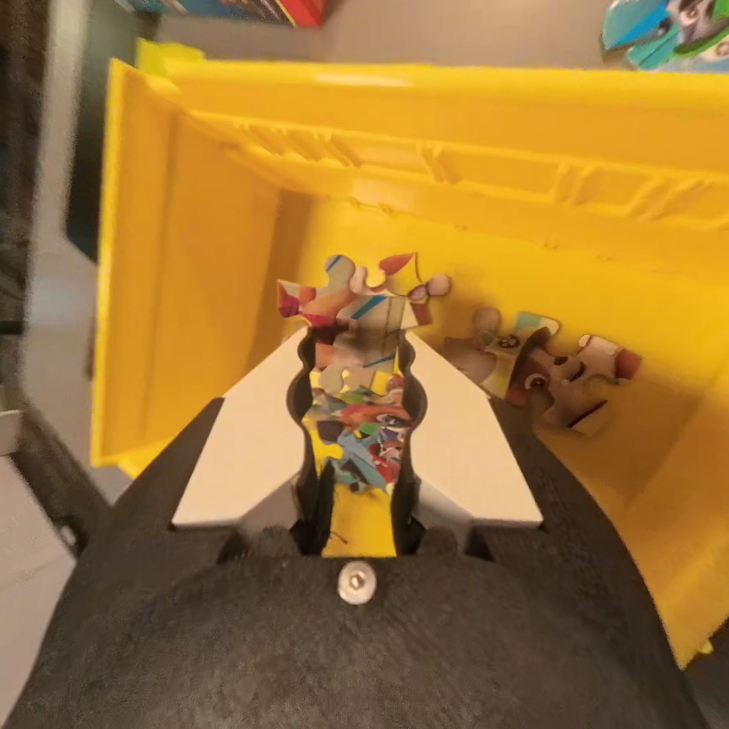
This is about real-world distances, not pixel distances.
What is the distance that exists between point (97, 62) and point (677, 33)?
444 mm

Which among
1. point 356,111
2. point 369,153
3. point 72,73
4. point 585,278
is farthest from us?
point 72,73

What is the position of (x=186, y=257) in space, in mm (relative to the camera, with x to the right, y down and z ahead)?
(-109, -65, 192)

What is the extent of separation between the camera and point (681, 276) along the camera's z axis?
0.140 meters

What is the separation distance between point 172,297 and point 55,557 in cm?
294.9

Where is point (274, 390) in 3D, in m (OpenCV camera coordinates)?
(-0.028, 0.008, 0.096)

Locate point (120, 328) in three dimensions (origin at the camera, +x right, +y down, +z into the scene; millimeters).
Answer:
(-138, -20, 178)

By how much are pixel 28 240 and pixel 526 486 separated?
284.3 centimetres

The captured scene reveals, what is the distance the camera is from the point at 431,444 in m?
0.080

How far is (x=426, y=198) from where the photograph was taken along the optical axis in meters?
0.158

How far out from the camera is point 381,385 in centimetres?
15.9

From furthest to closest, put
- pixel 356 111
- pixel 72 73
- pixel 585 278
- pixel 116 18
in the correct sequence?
pixel 72 73 → pixel 116 18 → pixel 585 278 → pixel 356 111

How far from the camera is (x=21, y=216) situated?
1.881 m

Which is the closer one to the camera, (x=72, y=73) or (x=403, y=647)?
(x=403, y=647)

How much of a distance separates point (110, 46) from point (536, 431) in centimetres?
47.6

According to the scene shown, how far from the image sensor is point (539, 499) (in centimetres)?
6.7

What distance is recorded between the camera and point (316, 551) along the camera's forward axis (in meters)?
0.193

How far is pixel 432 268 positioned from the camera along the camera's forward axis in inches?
7.41

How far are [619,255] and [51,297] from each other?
579 mm

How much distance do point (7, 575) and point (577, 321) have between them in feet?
10.199

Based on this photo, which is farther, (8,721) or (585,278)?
(585,278)

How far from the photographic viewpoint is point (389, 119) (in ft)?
0.349

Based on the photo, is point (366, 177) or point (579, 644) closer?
point (579, 644)
